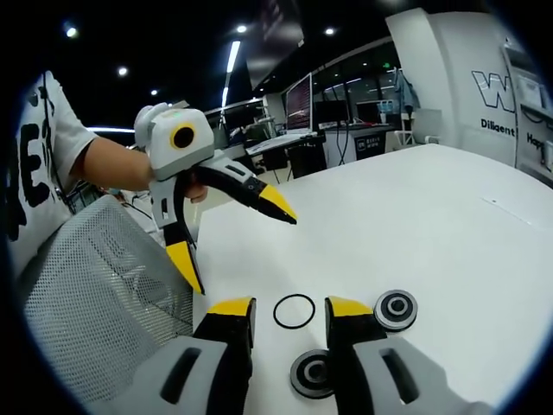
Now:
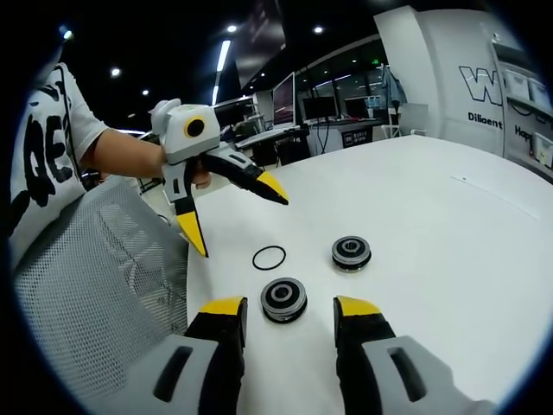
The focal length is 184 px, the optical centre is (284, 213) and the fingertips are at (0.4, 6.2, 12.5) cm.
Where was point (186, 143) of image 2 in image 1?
[174, 156]
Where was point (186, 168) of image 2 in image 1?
[176, 184]
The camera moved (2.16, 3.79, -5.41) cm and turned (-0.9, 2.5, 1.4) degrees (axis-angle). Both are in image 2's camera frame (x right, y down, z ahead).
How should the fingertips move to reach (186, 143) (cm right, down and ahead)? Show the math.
Match in image 1: (174, 156)
Lens distortion: too large to triangulate
Depth: about 18.2 cm
Right of the camera: about -11.5 cm
Down from the camera: about -8.2 cm
Offset = (right, down, depth) - fingertips = (-11.5, -8.2, 18.2) - (0.4, 6.2, 12.5) = (-11.9, -14.4, 5.7) cm
Between the fingers? no
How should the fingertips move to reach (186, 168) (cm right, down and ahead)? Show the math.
Match in image 1: (176, 184)
Lens distortion: too large to triangulate
Depth: about 20.0 cm
Right of the camera: about -12.2 cm
Down from the camera: about -5.6 cm
Offset = (right, down, depth) - fingertips = (-12.2, -5.6, 20.0) - (0.4, 6.2, 12.5) = (-12.6, -11.8, 7.5) cm
Between the fingers? no
